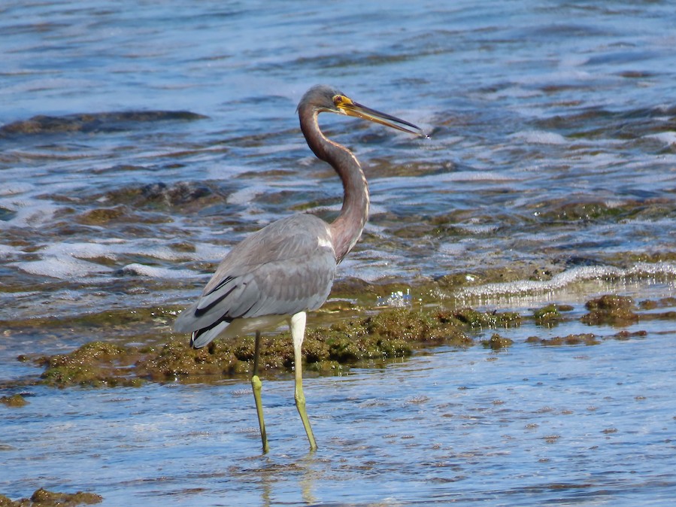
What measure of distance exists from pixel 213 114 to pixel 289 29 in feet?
45.3

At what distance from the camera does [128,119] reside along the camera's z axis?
35.9m

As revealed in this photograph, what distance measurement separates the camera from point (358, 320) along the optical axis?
15859 mm

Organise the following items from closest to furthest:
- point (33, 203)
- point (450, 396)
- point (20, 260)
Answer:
point (450, 396), point (20, 260), point (33, 203)

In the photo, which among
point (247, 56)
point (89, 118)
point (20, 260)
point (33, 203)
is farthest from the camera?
point (247, 56)

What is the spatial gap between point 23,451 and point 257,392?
1227 millimetres

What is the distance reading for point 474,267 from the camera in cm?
1967

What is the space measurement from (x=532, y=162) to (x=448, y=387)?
641 inches

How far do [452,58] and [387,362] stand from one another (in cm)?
2971

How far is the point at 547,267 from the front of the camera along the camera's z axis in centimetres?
1922

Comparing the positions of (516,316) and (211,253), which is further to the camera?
(211,253)

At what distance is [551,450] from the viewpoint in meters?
10.1

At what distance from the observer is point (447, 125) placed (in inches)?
1328

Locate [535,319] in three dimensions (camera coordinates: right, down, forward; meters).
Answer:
(1.39, 0.47, 16.24)

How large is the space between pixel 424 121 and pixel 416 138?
1824 mm

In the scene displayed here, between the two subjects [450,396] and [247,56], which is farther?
[247,56]

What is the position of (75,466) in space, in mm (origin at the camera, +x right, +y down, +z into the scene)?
(-1199, 974, 10492)

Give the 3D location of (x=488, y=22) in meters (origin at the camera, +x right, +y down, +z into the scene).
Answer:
(3.23, -4.96, 49.25)

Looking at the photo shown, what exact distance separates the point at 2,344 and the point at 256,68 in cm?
2718

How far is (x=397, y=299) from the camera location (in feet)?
59.9

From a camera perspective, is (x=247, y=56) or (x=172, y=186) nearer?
(x=172, y=186)

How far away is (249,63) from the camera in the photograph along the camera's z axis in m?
43.8

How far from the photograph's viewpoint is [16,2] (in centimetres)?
5721
